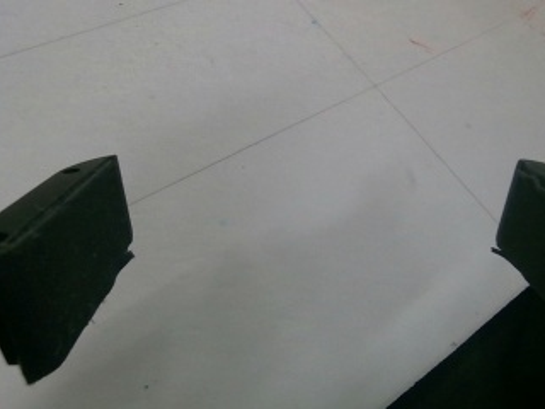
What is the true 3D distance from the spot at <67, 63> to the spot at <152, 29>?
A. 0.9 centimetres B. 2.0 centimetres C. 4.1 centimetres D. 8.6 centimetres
C.
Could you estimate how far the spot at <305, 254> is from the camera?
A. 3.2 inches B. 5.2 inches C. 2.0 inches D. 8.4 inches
B.
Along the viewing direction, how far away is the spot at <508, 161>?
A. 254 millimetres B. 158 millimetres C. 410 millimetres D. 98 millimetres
B.
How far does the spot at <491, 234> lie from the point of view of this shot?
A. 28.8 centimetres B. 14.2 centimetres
B.
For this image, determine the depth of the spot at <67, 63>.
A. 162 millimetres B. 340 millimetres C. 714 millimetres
A.
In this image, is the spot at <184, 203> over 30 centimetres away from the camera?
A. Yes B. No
B.
